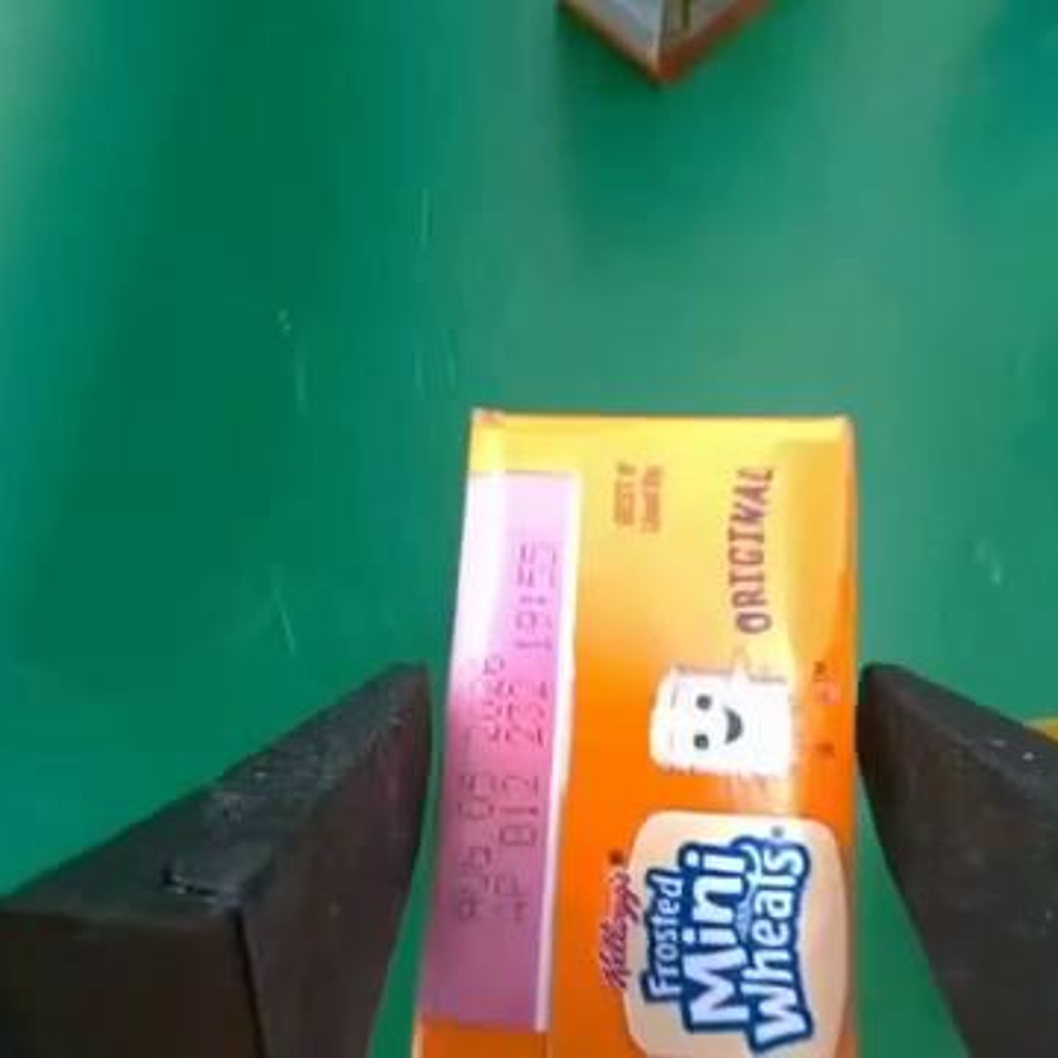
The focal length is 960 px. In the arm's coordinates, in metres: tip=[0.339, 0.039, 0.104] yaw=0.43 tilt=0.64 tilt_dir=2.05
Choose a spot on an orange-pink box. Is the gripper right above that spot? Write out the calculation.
Orange-pink box: at (659, 747)
Going straight down, the gripper lands at: (648, 703)
Gap right in the picture ~ 0.000 m
Gap up in the picture ~ -0.005 m
Picture right, in the arm's axes = (cos(yaw), sin(yaw)) = (cos(0.43), sin(0.43)) = (0.909, 0.417)
Picture up, in the arm's axes = (-sin(yaw), cos(yaw)) = (-0.417, 0.909)
Move = gap right * picture right + gap up * picture up = 0.000 * (0.909, 0.417) + (-0.005) * (-0.417, 0.909) = (0.002, -0.005) m
New position = tip + move = (0.339, 0.039) + (0.002, -0.005) = (0.341, 0.034) m
Distance to move = sqrt(0.002**2 + (-0.005)**2) = 0.005 m
Lined up (within 0.02 m)? 0.005 < 0.02, so yes
